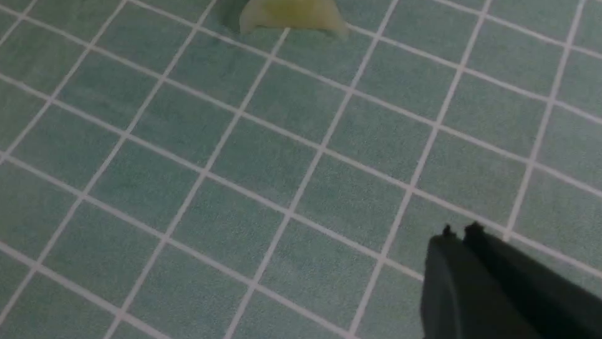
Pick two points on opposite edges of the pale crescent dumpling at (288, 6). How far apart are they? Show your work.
Actual span ≈ 5.1 cm
Endpoints: (246, 5), (337, 9)
Span in pixels = √((337 − 246)² + (9 − 5)²) = 91 px
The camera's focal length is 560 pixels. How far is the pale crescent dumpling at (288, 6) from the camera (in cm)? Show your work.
Distance = focal length × actual span ÷ span in pixels = 560 × 5.1 ÷ 91 = 31.4 cm
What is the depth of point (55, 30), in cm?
33.8
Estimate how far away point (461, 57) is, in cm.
31.9
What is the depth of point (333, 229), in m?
0.278
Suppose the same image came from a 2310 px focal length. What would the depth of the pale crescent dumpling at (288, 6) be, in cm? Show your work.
Distance = focal length × actual span ÷ span in pixels = 2310 × 5.1 ÷ 91 = 129.5 cm
